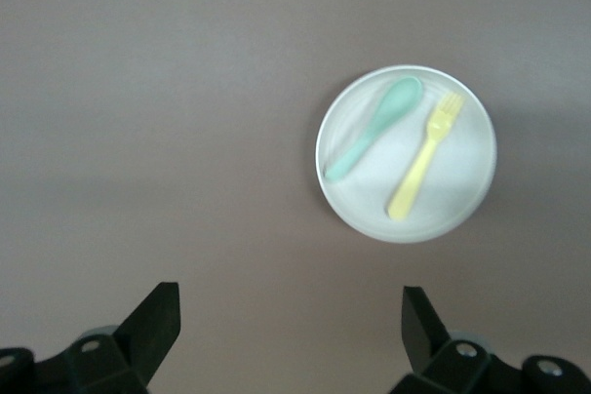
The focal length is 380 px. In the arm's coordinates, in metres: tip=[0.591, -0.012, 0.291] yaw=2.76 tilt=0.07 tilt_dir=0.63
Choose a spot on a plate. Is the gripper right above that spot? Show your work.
Plate: pixel (458, 178)
Going straight down, the gripper lands at: (316, 179)
Offset right in the image ≈ 0.166 m
Offset up in the image ≈ 0.001 m
Image right, in the arm's axes = (cos(yaw), sin(yaw)) = (cos(2.76), sin(2.76)) = (-0.928, 0.372)
Image up, in the arm's axes = (-sin(yaw), cos(yaw)) = (-0.372, -0.928)
Move = offset right × image right + offset up × image up = 0.166 × (-0.928, 0.372) + 0.001 × (-0.372, -0.928) = (-0.154, 0.061) m
Goal = tip + move = (0.591, -0.012) + (-0.154, 0.061) = (0.437, 0.049) m
Length of the move = √((-0.154)² + 0.061²) = 0.166 m
Lined up (within 0.02 m)? 0.166 ≥ 0.02, so no
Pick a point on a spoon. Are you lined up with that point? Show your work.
Spoon: pixel (404, 96)
Going straight down, the gripper lands at: (316, 179)
Offset right in the image ≈ 0.100 m
Offset up in the image ≈ 0.096 m
Image right, in the arm's axes = (cos(yaw), sin(yaw)) = (cos(2.76), sin(2.76)) = (-0.928, 0.372)
Image up, in the arm's axes = (-sin(yaw), cos(yaw)) = (-0.372, -0.928)
Move = offset right × image right + offset up × image up = 0.100 × (-0.928, 0.372) + 0.096 × (-0.372, -0.928) = (-0.129, -0.052) m
Goal = tip + move = (0.591, -0.012) + (-0.129, -0.052) = (0.462, -0.064) m
Length of the move = √((-0.129)² + (-0.052)²) = 0.139 m
Lined up (within 0.02 m)? 0.139 ≥ 0.02, so no
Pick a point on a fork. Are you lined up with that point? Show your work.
Fork: pixel (441, 121)
Going straight down, the gripper lands at: (316, 179)
Offset right in the image ≈ 0.144 m
Offset up in the image ≈ 0.068 m
Image right, in the arm's axes = (cos(yaw), sin(yaw)) = (cos(2.76), sin(2.76)) = (-0.928, 0.372)
Image up, in the arm's axes = (-sin(yaw), cos(yaw)) = (-0.372, -0.928)
Move = offset right × image right + offset up × image up = 0.144 × (-0.928, 0.372) + 0.068 × (-0.372, -0.928) = (-0.159, -0.010) m
Goal = tip + move = (0.591, -0.012) + (-0.159, -0.010) = (0.432, -0.022) m
Length of the move = √((-0.159)² + (-0.010)²) = 0.159 m
Lined up (within 0.02 m)? 0.159 ≥ 0.02, so no
